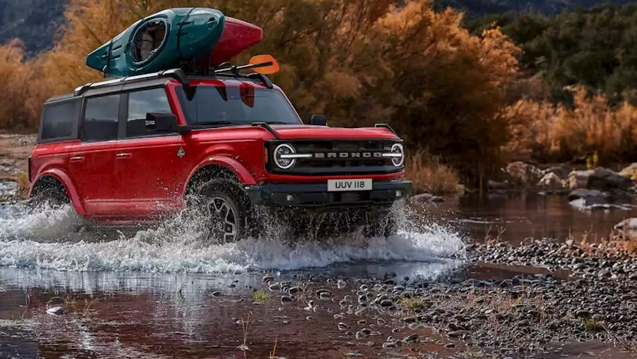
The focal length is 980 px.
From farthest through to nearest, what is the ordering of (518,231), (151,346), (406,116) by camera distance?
(406,116)
(518,231)
(151,346)

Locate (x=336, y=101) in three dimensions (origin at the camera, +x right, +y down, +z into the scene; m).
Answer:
(0.51, -2.22, 28.24)

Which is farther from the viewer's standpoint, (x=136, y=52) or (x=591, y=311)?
(x=136, y=52)

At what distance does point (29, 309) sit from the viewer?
25.2ft

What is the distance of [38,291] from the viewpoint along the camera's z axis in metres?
8.76

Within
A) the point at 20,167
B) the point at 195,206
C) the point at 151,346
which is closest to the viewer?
the point at 151,346

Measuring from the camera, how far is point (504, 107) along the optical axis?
3391 cm

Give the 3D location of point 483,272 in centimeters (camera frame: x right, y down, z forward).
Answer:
(176, 99, 1055)

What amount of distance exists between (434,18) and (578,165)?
10.2m

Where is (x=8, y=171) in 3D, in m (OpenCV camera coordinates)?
(-7.19, -0.19, 22.75)

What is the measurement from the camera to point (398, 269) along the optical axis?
10.6 metres

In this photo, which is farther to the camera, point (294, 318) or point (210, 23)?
point (210, 23)

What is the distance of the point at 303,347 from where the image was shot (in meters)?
6.32

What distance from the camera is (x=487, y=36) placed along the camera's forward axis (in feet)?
118

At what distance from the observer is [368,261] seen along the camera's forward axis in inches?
444

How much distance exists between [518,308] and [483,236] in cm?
828

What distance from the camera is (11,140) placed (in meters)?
26.9

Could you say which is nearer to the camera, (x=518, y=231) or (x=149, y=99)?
(x=149, y=99)

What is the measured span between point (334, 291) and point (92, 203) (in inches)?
188

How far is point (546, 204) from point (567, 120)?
15778 mm

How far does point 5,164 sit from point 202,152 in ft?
45.1

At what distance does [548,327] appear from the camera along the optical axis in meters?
7.10

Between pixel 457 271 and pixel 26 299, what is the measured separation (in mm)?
4550
